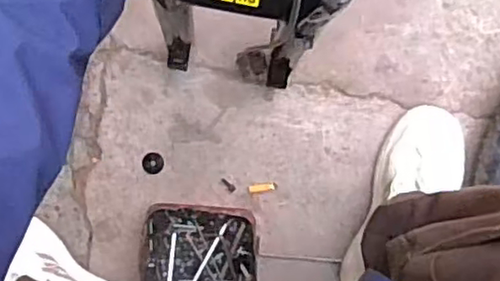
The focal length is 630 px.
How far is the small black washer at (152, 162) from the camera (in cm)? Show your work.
Opposite edges: (141, 163), (164, 163)
Real size ≈ 3.3 cm
Size in pixels = 164 - 141 = 23 px
Depth = focal length × real size / size in pixels = 630 × 3.3 / 23 = 90.4 cm
